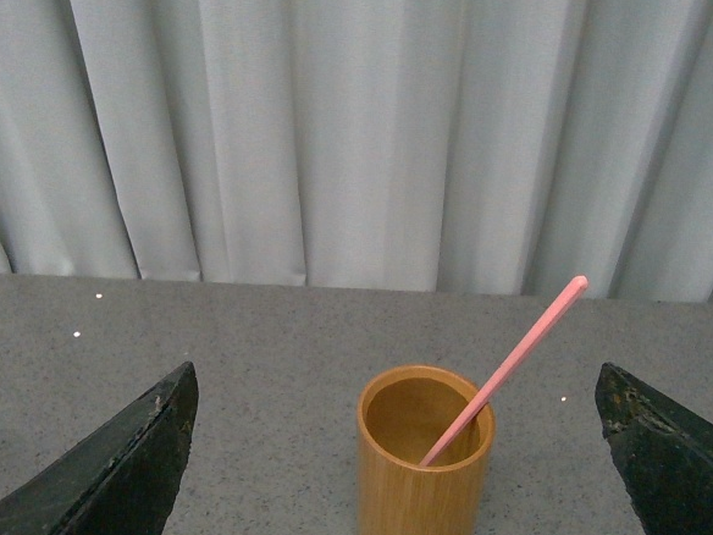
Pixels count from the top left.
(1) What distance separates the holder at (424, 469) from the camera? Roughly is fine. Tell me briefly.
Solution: Looks like 26 cm.
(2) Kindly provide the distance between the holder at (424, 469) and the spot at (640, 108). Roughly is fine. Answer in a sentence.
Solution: The distance is about 46 cm.
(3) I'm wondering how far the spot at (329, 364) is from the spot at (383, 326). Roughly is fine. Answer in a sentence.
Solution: My estimate is 9 cm.
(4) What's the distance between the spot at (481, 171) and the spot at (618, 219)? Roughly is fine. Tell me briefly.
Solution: Roughly 17 cm.
